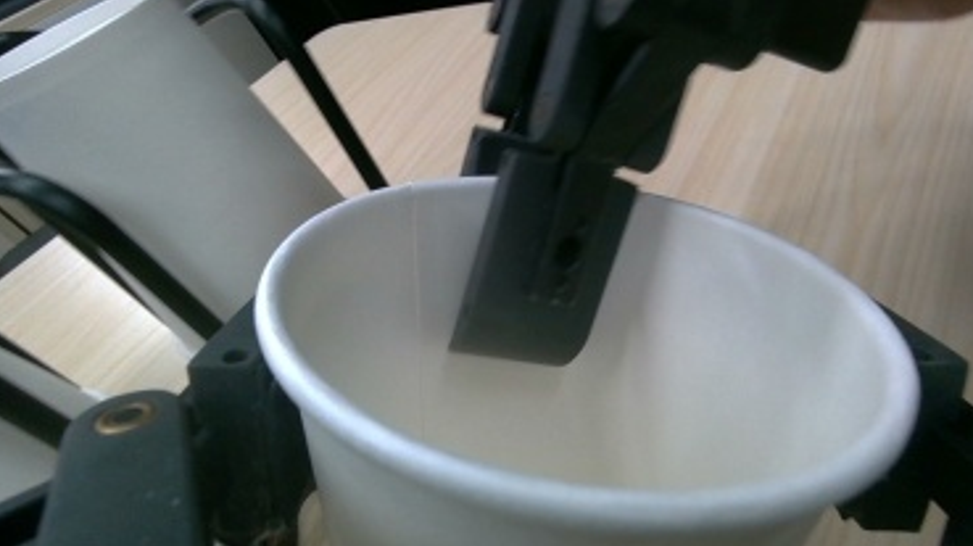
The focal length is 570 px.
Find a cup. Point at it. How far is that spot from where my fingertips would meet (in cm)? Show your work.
Where the fingertips would meet: pixel (540, 289), depth: about 11.4 cm
Cup: pixel (665, 455), depth: about 9.6 cm
Forward = object depth - fingertip depth = 9.6 - 11.4 = -1.8 cm
Right of the fingertips: about 2.0 cm
Down from the fingertips: about 2.7 cm
Total distance = sqrt(forward^2 + right^2 + down^2) = sqrt((-1.8)^2 + 2.0^2 + 2.7^2) = 3.8 cm
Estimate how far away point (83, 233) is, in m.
0.12
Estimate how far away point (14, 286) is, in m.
0.41
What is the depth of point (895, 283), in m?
0.18
